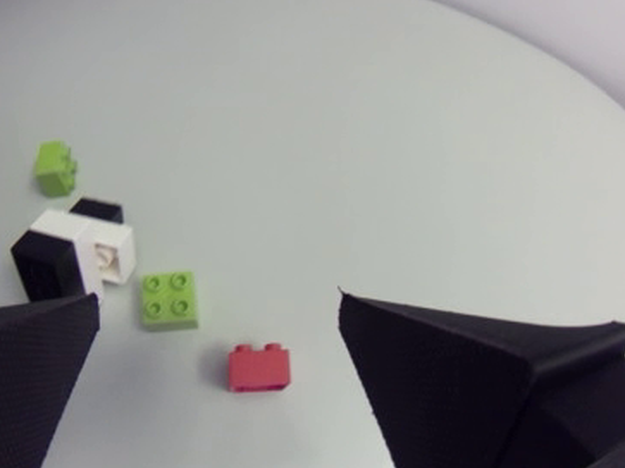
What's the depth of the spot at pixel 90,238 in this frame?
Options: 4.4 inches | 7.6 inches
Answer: 7.6 inches
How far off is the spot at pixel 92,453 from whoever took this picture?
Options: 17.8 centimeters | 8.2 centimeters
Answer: 17.8 centimeters
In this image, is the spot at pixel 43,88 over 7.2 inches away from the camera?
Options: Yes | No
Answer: Yes
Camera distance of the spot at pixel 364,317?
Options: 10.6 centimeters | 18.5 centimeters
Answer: 10.6 centimeters
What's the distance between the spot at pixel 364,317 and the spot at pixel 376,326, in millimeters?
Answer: 7 millimeters
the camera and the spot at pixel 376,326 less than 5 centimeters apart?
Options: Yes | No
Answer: No
